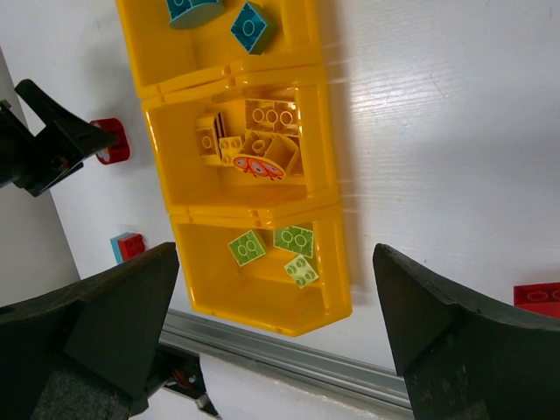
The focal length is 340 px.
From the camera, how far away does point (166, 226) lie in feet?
1.668

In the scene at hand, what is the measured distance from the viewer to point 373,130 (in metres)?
0.306

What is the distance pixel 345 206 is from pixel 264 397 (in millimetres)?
337

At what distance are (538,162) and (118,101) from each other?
1.622ft

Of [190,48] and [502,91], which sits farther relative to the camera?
[190,48]

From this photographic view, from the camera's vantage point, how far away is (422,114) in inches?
11.05

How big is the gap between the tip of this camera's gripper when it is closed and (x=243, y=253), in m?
0.263

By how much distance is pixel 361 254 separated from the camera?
350 millimetres

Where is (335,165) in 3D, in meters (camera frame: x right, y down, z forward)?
(0.043, -0.037, 0.309)

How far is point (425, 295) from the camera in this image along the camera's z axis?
0.306 feet

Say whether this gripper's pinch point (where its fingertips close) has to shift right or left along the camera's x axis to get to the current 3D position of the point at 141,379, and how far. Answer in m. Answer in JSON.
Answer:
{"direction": "left", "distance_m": 0.043}

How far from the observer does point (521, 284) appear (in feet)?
0.920

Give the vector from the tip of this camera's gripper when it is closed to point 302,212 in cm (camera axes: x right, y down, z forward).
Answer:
(1.9, -1.5, 15.5)

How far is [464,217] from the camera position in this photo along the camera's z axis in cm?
28.8

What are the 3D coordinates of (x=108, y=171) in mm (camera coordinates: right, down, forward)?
(-288, -57, 546)

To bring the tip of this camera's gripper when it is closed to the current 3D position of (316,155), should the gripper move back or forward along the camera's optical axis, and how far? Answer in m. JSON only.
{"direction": "forward", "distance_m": 0.150}

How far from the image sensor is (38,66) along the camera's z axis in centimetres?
55.9

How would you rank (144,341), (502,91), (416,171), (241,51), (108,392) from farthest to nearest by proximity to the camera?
(241,51) > (416,171) > (502,91) > (144,341) > (108,392)

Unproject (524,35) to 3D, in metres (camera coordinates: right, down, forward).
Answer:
(0.162, -0.118, 0.232)

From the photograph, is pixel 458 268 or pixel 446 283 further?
pixel 458 268

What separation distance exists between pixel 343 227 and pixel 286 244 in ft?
0.208

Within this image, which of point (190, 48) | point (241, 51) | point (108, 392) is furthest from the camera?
point (190, 48)

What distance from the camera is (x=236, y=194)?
1.201ft

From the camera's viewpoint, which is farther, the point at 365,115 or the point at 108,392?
the point at 365,115

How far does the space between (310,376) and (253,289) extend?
0.152 meters

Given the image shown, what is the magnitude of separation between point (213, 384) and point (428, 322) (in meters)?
0.564

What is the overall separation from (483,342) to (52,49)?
665mm
